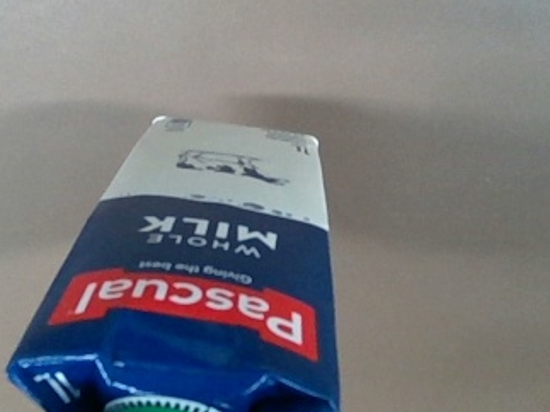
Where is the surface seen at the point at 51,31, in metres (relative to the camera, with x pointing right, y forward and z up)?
(-0.131, 0.376, 0.103)

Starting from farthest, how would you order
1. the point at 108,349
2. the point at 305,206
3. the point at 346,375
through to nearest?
the point at 346,375 → the point at 305,206 → the point at 108,349

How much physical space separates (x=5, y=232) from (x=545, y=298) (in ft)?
1.181

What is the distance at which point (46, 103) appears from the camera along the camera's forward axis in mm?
390

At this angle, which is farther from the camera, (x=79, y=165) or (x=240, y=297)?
(x=79, y=165)

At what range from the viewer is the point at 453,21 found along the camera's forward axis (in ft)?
1.278

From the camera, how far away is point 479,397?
0.480m

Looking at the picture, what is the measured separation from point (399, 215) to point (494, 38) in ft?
0.394

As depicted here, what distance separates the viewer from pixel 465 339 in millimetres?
463

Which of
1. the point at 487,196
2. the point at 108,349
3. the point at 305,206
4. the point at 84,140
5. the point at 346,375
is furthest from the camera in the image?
the point at 346,375

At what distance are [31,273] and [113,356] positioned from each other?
0.333 meters

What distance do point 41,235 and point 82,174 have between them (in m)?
0.051

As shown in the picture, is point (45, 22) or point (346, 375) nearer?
point (45, 22)

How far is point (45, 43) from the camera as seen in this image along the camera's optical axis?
37.8 cm

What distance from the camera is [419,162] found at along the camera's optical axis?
0.417 meters

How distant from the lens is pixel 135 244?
0.522 feet

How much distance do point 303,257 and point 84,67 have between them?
267 mm

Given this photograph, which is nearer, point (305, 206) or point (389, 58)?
point (305, 206)

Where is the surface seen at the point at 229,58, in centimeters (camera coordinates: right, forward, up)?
(-2.8, 38.8, 8.7)

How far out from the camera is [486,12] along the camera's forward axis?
0.389 metres

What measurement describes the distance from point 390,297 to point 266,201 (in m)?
0.275

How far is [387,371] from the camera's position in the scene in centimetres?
46.9

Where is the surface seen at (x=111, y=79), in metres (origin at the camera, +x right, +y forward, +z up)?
(-0.098, 0.388, 0.076)
